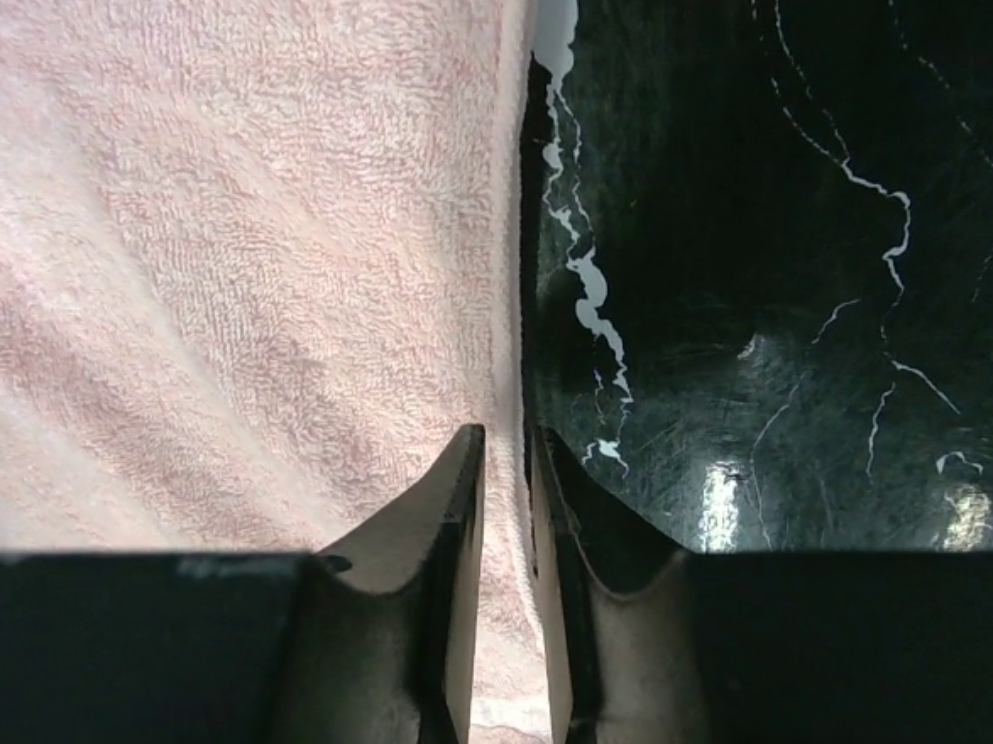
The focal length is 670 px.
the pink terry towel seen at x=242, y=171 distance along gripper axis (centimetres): 3.6
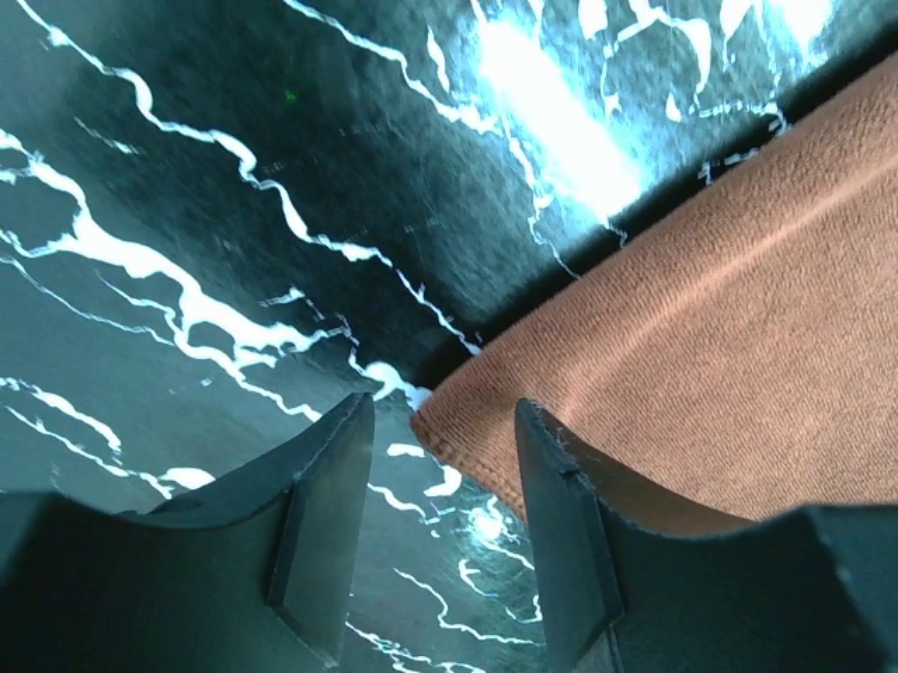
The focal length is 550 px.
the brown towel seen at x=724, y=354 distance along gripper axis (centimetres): 2.5
